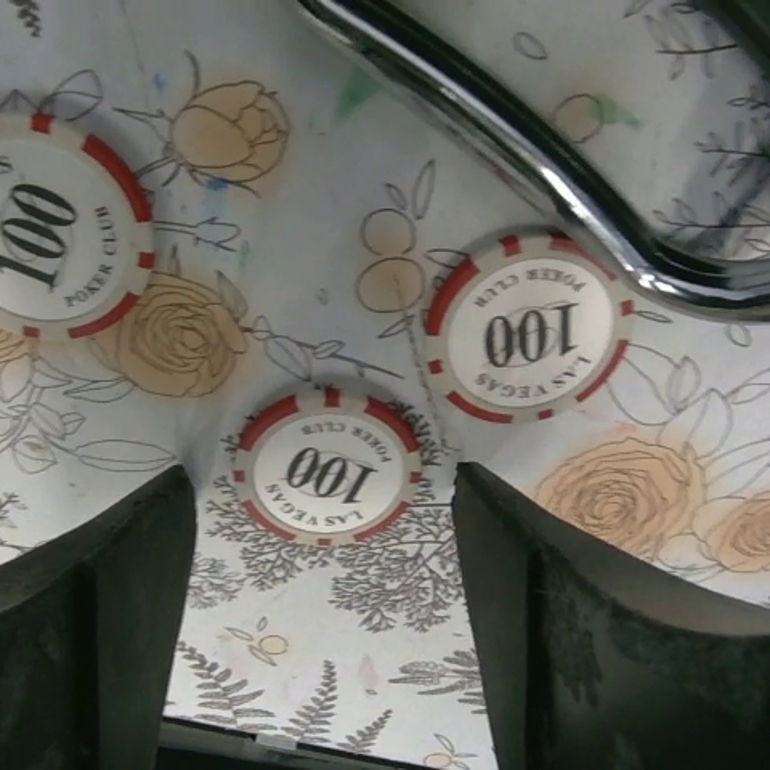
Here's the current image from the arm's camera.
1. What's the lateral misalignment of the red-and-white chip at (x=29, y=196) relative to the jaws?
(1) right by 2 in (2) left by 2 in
2
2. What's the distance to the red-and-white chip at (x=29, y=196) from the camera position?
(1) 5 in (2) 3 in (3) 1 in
1
